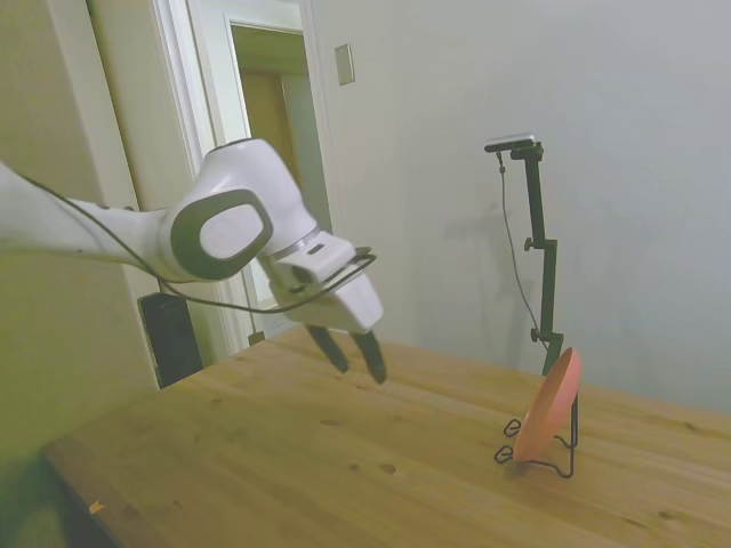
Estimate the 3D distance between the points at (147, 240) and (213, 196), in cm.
11.4
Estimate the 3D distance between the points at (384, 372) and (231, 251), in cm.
26.3
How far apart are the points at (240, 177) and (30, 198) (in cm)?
19.2
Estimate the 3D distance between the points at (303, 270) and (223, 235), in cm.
9.6
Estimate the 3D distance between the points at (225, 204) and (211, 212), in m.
0.017
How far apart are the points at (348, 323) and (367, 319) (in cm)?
3.2
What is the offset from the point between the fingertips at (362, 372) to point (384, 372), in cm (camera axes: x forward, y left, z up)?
-3.9, -2.9, 0.9
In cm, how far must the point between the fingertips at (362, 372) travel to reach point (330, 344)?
6.2
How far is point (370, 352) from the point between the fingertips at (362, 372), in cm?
7.5
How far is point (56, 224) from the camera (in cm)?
45.9
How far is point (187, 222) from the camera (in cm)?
44.3
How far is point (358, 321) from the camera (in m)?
0.513
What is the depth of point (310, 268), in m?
0.501
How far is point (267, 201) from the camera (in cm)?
50.2
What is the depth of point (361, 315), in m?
0.511
